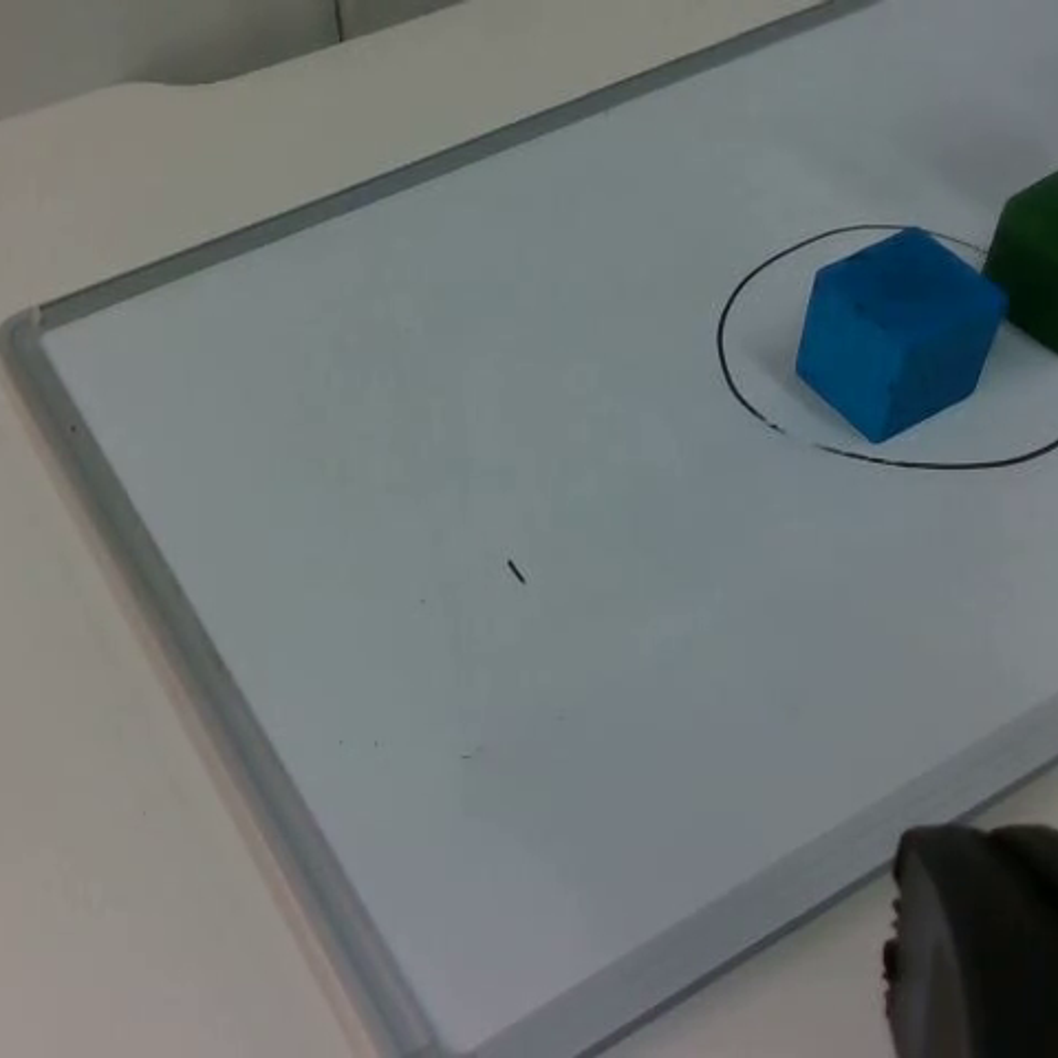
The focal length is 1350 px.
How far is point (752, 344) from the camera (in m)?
0.553
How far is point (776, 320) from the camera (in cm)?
56.1
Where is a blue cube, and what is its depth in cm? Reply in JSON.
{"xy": [902, 318], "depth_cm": 48.2}
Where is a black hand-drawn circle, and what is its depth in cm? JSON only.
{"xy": [854, 230], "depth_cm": 59.8}
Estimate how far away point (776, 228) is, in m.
0.602
